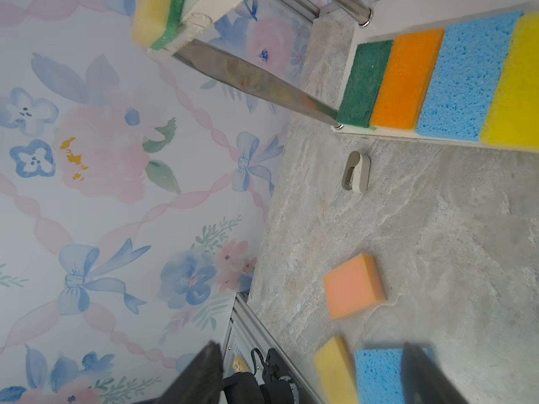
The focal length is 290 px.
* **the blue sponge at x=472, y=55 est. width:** 74 mm
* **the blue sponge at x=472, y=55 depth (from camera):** 306 mm
